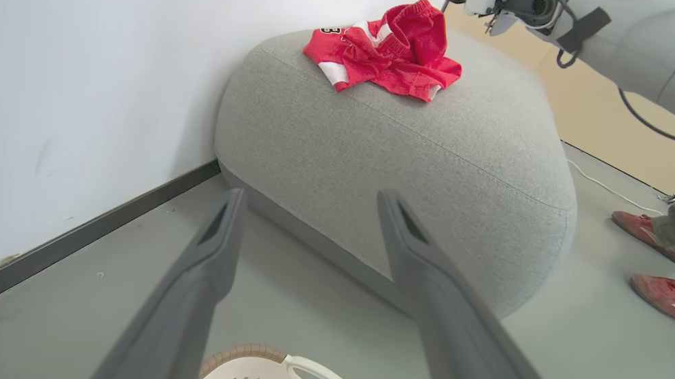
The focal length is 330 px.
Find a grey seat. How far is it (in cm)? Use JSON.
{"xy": [427, 142], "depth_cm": 44.0}
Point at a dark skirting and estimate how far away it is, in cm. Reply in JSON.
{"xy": [88, 229], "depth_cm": 51.7}
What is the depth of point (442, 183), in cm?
43.2
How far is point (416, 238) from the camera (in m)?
0.083
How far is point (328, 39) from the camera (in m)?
0.490
